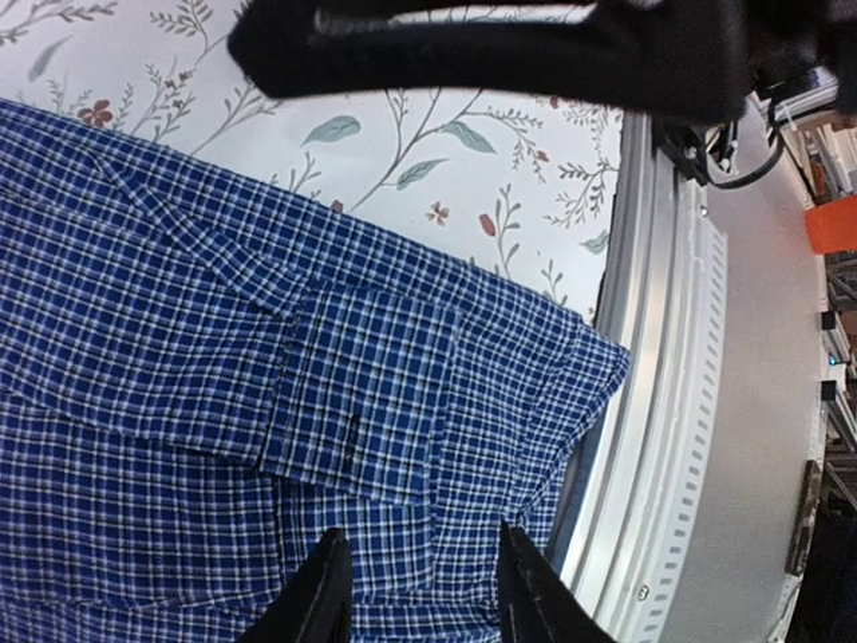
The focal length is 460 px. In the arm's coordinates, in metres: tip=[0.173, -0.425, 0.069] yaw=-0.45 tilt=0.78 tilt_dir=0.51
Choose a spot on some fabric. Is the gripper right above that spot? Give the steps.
Fabric: at (245, 371)
Spot straight below the gripper: (354, 504)
Offset right in the picture ≈ -0.032 m
Offset up in the picture ≈ 0.040 m
Picture right, in the arm's axes = (cos(yaw), sin(yaw)) = (cos(-0.45), sin(-0.45)) = (0.900, -0.435)
Picture up, in the arm's axes = (-sin(yaw), cos(yaw)) = (0.435, 0.900)
Move = offset right · picture right + offset up · picture up = -0.032 · (0.900, -0.435) + 0.040 · (0.435, 0.900) = (-0.011, 0.050) m
Target = tip + move = (0.173, -0.425) + (-0.011, 0.050) = (0.162, -0.375) m
Distance to move = √((-0.011)² + 0.050²) = 0.051 m
Lined up (within 0.02 m)? 0.051 ≥ 0.02, so no
